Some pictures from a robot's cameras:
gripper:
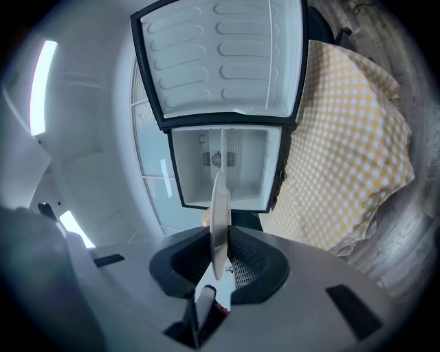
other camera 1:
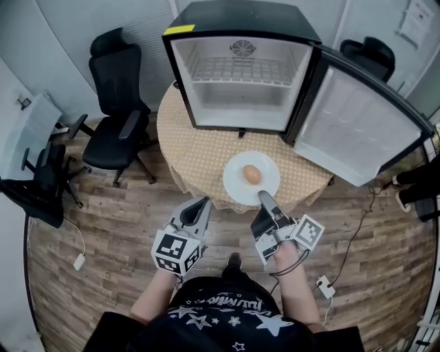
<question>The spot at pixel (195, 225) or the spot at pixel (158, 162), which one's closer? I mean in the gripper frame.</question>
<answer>the spot at pixel (158, 162)</answer>
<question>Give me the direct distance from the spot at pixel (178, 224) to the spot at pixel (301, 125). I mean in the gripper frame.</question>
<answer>2.11 metres</answer>
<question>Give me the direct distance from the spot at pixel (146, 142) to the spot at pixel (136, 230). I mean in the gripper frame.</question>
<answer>2.40 metres</answer>
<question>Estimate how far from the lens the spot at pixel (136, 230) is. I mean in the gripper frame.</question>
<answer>2.14 metres</answer>
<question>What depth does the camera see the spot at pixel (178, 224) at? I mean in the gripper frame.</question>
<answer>1.77 metres</answer>
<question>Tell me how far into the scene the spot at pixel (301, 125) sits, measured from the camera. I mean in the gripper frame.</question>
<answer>0.26 metres</answer>
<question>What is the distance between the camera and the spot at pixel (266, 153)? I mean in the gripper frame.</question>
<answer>0.48 metres</answer>
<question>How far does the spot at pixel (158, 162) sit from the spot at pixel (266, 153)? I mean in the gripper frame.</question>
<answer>1.38 metres</answer>
